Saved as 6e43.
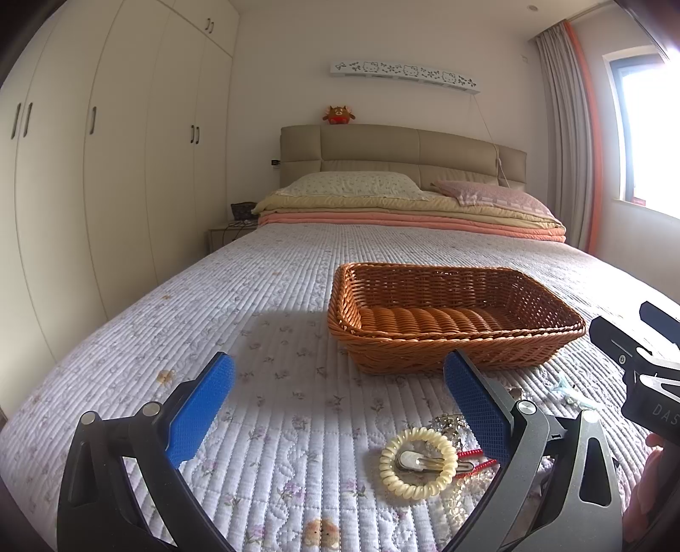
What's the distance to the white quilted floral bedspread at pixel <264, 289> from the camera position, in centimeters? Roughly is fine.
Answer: The white quilted floral bedspread at pixel <264, 289> sits about 43 centimeters away.
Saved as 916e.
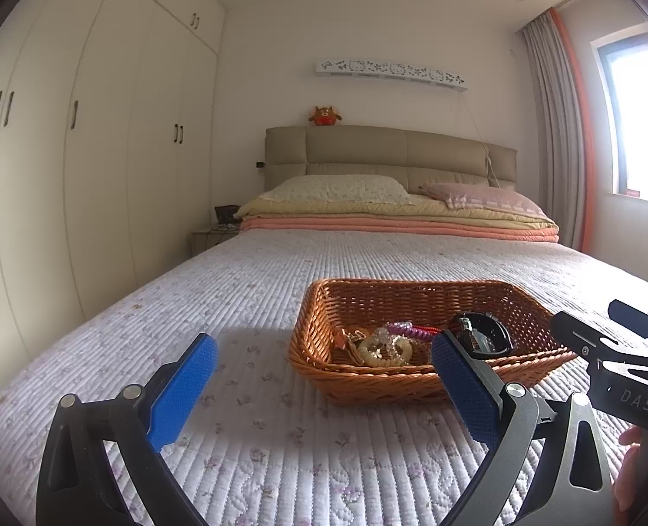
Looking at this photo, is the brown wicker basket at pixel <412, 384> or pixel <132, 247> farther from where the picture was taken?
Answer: I think pixel <132, 247>.
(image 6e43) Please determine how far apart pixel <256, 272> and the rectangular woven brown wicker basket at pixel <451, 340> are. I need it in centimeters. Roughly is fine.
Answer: Estimated: 42 centimeters.
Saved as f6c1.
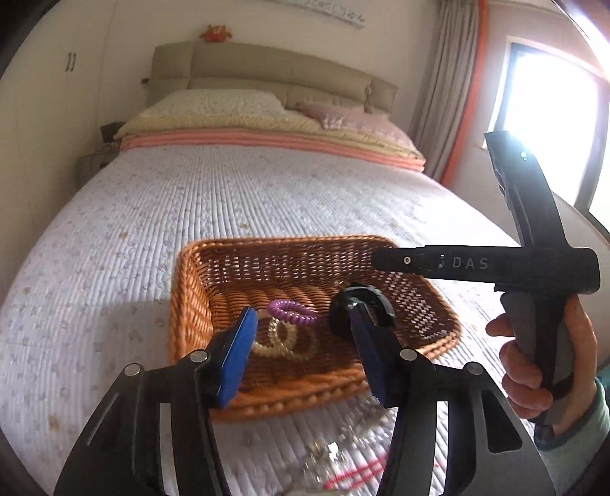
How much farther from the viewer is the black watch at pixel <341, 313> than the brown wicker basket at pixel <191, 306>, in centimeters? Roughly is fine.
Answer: Around 3 centimeters, I think.
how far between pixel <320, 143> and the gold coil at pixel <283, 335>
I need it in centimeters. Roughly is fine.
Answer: Just about 106 centimeters.
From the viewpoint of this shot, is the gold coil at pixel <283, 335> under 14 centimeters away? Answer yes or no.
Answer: no
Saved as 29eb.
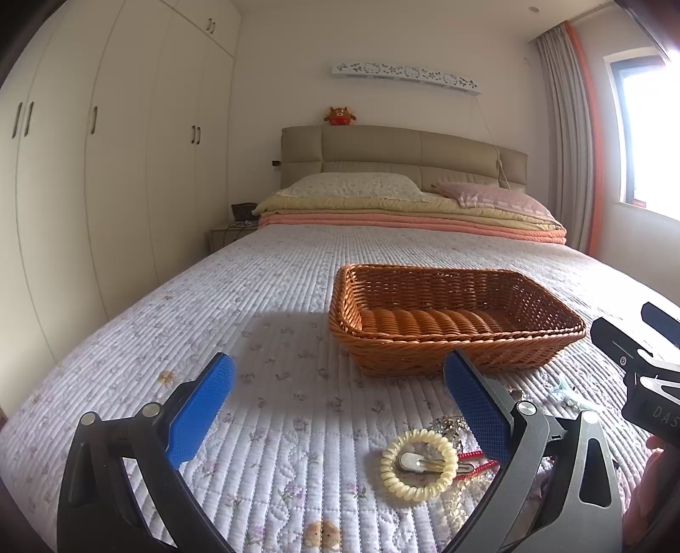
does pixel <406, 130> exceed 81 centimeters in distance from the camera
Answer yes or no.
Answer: yes
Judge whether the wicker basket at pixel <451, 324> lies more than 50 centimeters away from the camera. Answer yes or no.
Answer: no
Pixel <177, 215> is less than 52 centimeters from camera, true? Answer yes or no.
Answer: no
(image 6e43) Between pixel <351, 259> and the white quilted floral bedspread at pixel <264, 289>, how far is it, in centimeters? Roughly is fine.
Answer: That's roughly 25 centimeters.
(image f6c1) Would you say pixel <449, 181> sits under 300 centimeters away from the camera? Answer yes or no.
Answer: yes
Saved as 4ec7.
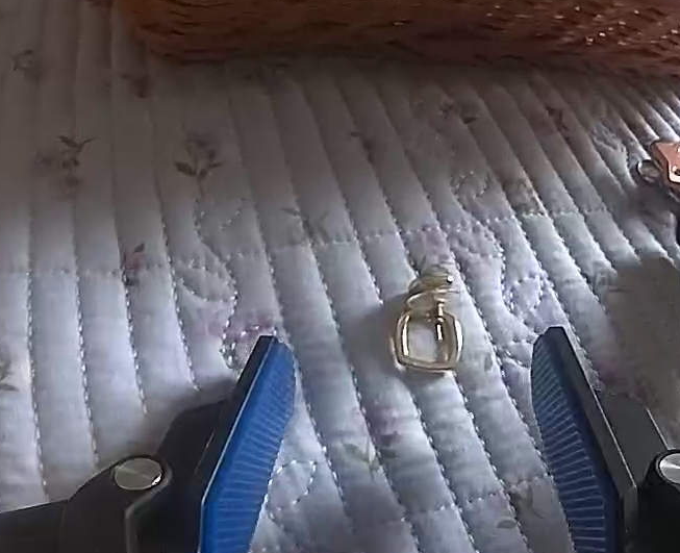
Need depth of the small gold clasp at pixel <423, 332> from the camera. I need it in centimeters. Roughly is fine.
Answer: About 14 centimeters.
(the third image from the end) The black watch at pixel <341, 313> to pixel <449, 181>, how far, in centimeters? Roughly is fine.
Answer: Roughly 206 centimeters in a straight line.
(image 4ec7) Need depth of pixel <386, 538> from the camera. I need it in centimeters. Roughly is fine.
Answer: Roughly 12 centimeters.
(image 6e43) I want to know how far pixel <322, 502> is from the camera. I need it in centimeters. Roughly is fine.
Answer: Its depth is about 12 centimeters.
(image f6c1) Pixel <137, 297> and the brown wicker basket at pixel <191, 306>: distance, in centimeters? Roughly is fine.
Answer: About 11 centimeters apart.
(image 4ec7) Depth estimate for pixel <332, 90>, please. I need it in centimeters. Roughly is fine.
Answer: 18 centimeters or so.
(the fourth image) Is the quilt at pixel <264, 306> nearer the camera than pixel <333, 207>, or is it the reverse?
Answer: Pretty sure it's the quilt at pixel <264, 306>.
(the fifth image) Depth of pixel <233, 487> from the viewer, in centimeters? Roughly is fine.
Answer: The depth is 9 centimeters.
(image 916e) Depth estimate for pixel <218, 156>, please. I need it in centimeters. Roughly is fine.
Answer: The depth is 186 centimeters.
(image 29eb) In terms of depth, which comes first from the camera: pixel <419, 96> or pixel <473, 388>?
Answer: Looks like pixel <473, 388>.
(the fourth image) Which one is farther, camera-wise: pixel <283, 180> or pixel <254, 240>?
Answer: pixel <283, 180>
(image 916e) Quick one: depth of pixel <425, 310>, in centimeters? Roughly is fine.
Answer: Depth: 33 centimeters.
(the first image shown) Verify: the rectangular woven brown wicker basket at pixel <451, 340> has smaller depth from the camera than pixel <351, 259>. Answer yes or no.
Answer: yes
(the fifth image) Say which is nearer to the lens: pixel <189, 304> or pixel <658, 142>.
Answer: pixel <189, 304>
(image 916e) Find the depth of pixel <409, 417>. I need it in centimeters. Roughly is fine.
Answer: Somewhere near 19 centimeters.
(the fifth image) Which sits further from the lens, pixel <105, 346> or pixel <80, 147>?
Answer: Pixel <80, 147>, it's more distant.
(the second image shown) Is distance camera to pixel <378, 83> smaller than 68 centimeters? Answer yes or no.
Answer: no
